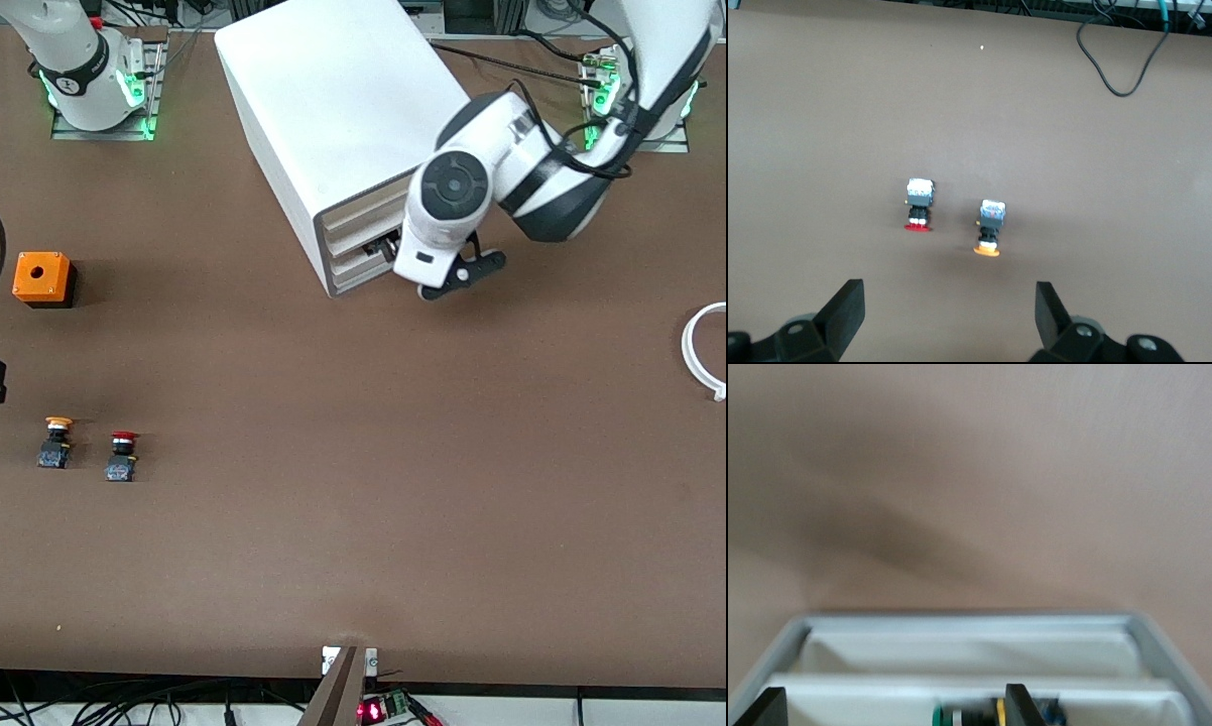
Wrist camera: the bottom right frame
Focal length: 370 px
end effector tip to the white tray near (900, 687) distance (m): 0.062
